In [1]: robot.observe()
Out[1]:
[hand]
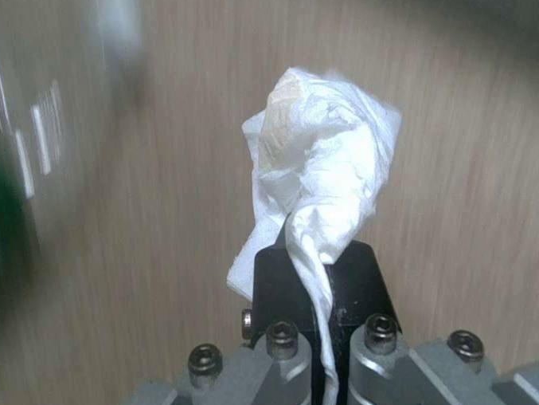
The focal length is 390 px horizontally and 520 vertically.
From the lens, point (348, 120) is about 13.4 cm away.
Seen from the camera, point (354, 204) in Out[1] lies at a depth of 12.6 cm.
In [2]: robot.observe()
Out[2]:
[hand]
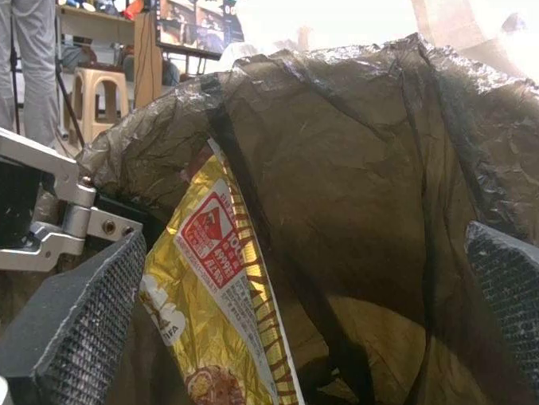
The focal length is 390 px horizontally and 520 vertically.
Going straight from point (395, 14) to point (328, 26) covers 8.6 cm.
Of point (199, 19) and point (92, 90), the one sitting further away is point (92, 90).
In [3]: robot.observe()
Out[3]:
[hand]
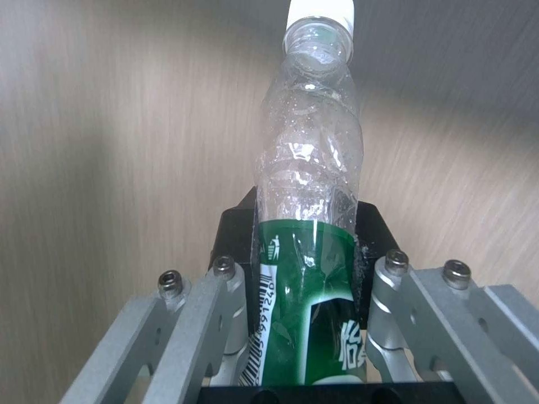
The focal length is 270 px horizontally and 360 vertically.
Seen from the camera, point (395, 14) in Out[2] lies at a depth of 33.2 cm.
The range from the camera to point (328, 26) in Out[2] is 40.3 cm.
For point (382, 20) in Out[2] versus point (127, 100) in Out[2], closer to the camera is point (382, 20) in Out[2].
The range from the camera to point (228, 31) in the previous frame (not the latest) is 203.0 cm.
